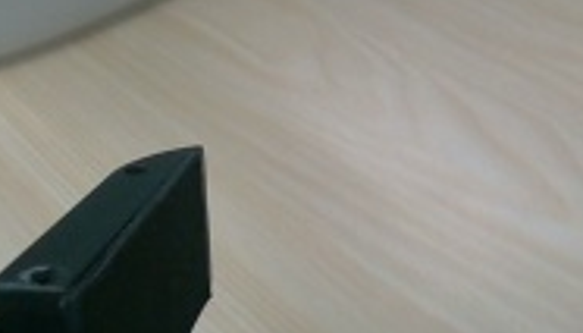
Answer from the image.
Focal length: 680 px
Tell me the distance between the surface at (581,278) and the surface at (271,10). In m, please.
0.166 m

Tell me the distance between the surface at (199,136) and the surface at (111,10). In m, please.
0.084 m

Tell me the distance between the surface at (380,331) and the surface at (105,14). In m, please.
0.184 m

